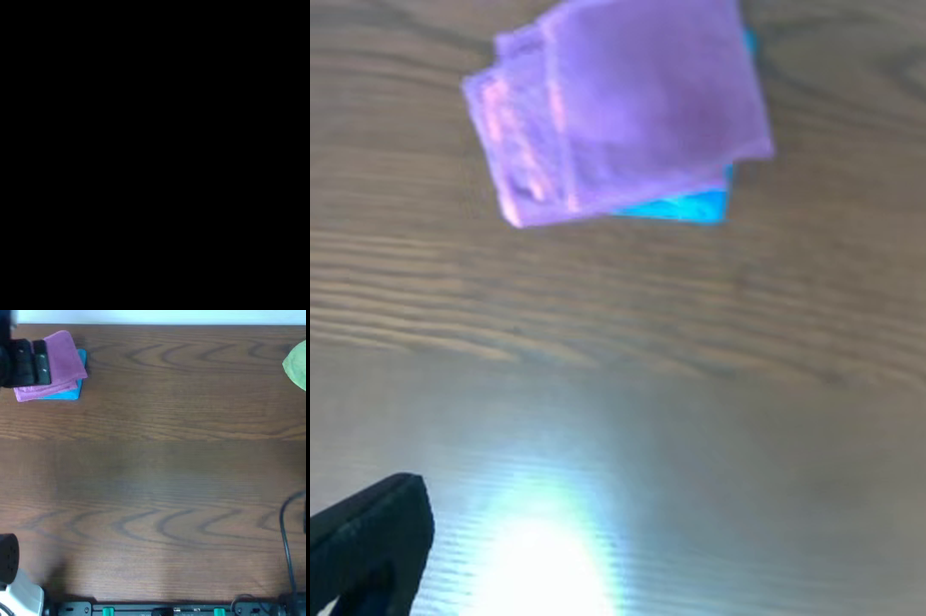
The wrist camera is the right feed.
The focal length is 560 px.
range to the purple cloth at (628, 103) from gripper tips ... 11.1 inches.
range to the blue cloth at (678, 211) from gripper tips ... 12.7 inches.
